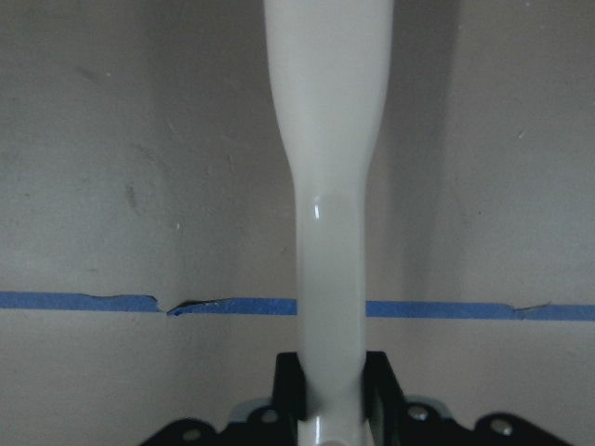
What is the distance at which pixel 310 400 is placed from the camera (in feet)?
0.461

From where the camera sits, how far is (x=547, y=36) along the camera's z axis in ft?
0.624

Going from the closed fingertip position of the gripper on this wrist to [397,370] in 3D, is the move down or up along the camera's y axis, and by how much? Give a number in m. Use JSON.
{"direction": "down", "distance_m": 0.026}

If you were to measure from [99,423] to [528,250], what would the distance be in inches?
10.20

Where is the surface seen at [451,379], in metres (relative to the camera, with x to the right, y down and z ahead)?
(0.086, 0.092, 0.248)

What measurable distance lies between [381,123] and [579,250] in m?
0.127

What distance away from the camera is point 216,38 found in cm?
18.7

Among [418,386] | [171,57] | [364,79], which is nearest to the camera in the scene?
[364,79]

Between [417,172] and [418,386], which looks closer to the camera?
[417,172]

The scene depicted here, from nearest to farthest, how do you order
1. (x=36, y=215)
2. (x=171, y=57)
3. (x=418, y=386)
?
(x=171, y=57)
(x=36, y=215)
(x=418, y=386)

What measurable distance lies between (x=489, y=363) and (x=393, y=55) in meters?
0.178

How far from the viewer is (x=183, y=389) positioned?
24.5 centimetres

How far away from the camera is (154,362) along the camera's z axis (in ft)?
0.782

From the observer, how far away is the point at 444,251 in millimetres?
222

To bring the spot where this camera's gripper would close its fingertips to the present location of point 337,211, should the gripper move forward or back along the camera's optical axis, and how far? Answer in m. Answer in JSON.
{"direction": "back", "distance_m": 0.022}

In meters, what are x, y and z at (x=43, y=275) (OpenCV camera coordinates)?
(-0.133, 0.028, 0.219)

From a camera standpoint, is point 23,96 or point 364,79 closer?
point 364,79

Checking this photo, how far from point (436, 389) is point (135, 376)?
0.173 m

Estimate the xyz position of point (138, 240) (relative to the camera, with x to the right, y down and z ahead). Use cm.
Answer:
(-8.2, 1.0, 21.5)

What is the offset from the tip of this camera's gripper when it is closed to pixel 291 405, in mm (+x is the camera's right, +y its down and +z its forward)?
(-14, -7, -38)

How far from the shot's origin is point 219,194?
0.686 ft

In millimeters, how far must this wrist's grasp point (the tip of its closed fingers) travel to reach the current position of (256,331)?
83

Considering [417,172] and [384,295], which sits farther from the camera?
[384,295]

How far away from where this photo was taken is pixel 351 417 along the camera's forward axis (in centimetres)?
14.1

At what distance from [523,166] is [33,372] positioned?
28.1 cm

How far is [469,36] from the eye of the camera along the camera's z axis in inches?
7.44
